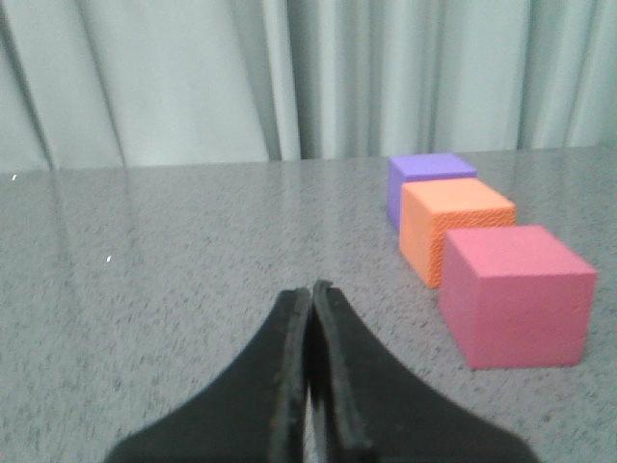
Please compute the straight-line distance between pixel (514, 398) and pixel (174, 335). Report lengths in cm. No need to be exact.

Roughly 20 centimeters

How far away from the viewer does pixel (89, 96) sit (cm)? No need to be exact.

Roughly 61 centimeters

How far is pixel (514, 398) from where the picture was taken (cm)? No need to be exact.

Roughly 24 centimeters

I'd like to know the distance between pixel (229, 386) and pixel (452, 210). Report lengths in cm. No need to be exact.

Roughly 27 centimeters

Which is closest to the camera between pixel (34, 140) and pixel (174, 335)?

Pixel (174, 335)

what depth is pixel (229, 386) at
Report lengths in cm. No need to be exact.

Roughly 7 centimeters

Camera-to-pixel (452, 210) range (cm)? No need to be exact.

Roughly 32 centimeters

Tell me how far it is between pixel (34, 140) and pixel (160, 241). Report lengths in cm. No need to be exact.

Roughly 33 centimeters

